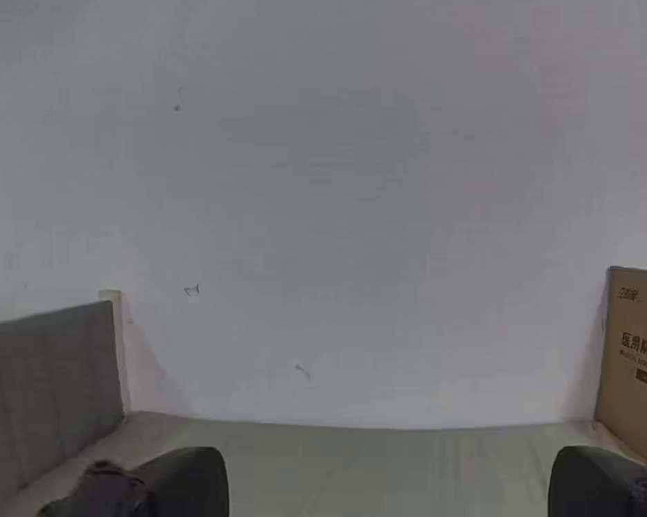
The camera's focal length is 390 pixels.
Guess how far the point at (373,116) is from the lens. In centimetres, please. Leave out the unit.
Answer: 106.2
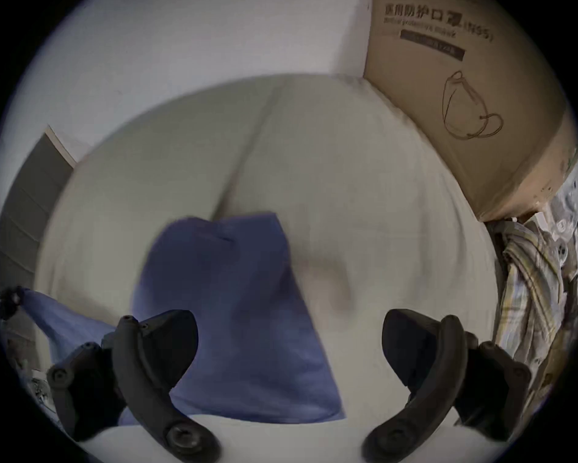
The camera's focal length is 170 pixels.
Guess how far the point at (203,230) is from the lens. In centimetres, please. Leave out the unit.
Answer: 15.2
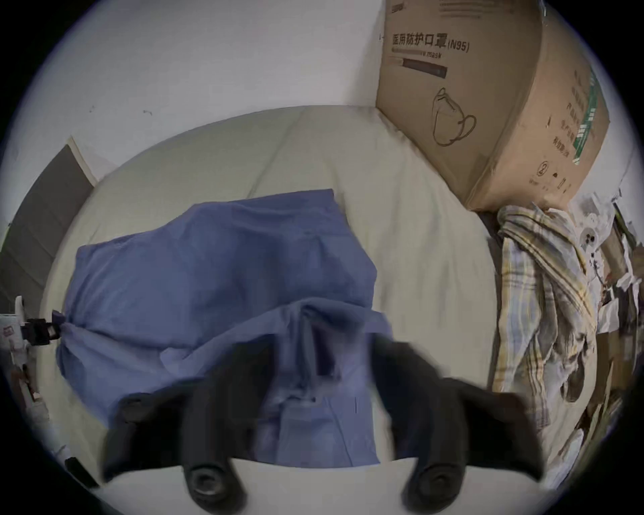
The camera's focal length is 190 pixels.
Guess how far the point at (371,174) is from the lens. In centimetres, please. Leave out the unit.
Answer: 30.0
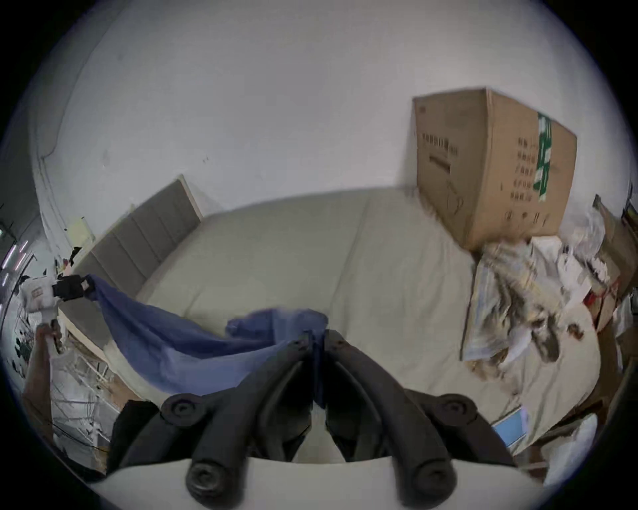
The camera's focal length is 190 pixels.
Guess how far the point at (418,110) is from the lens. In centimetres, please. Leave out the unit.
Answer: 66.5
